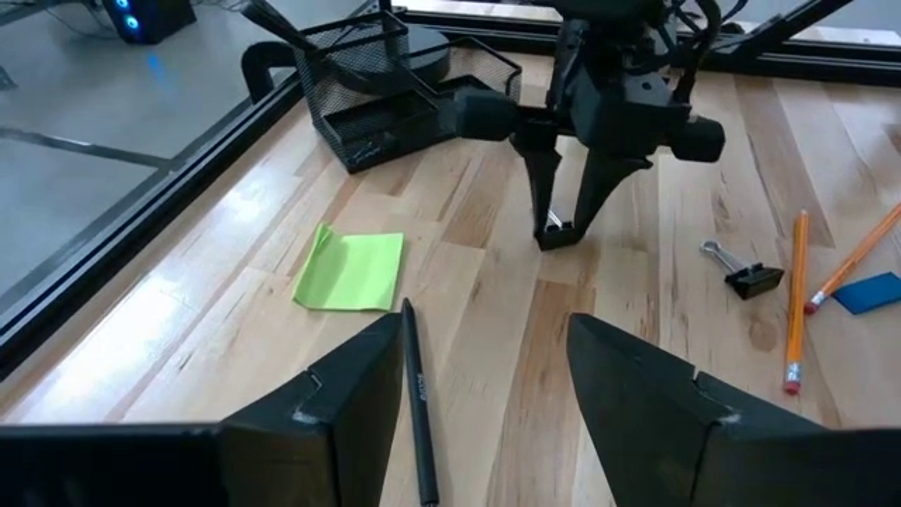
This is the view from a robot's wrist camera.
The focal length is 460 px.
If the orange pencil at (824, 295) gets towed away from the middle of the image, which side goes first, left or right?
Answer:
right
If the black pen at (420, 399) were moved to the other side of the orange pencil at (824, 295), which way would it travel in the picture, right or left?
Answer:
right
Which of the black pen at (420, 399) or the orange pencil at (824, 295) leaves more empty space between itself and the top of the image?
Answer:
the black pen
